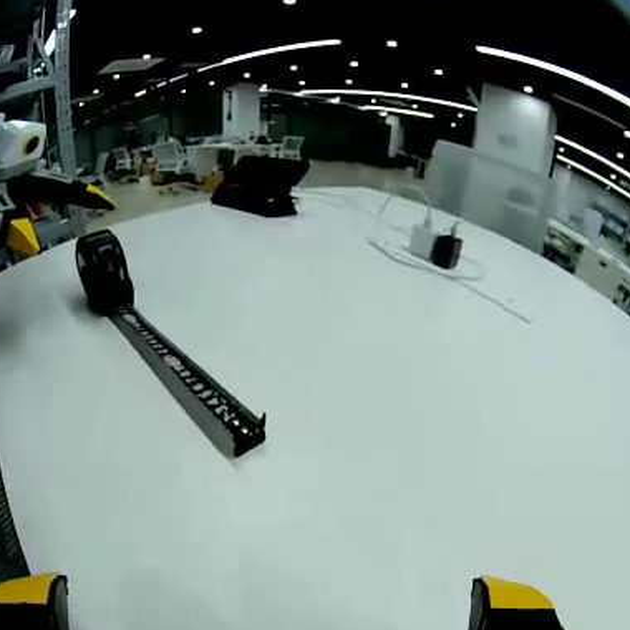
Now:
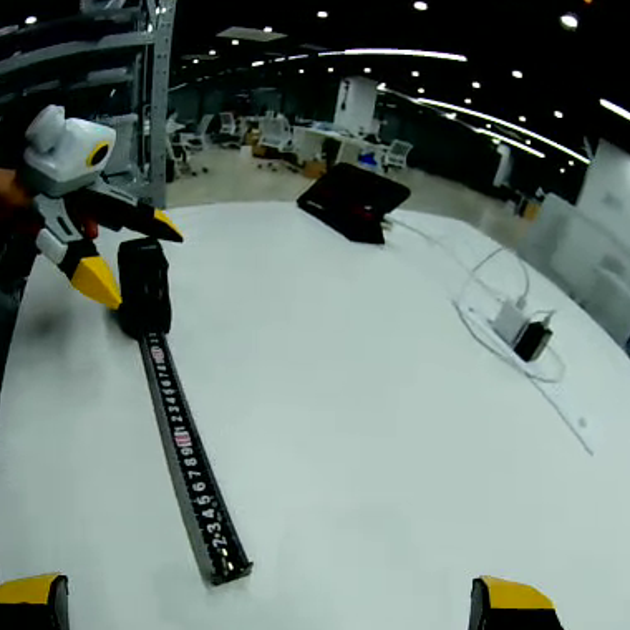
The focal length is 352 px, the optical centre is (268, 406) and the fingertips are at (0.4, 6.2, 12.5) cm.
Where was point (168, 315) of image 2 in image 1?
[131, 293]
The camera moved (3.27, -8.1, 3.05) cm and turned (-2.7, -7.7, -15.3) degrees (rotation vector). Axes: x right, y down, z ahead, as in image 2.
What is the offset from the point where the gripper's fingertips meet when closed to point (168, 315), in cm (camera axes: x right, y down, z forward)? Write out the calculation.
Match in image 1: (131, 293)
Lens distortion: too large to triangulate
Estimated depth ≈ 31.8 cm
Right of the camera ≈ -9.5 cm
Down from the camera ≈ -8.6 cm
Offset = (right, down, depth) - fingertips = (-9.5, -8.6, 31.8) - (0.4, 6.2, 12.5) = (-9.9, -14.8, 19.3) cm
Between the fingers? no
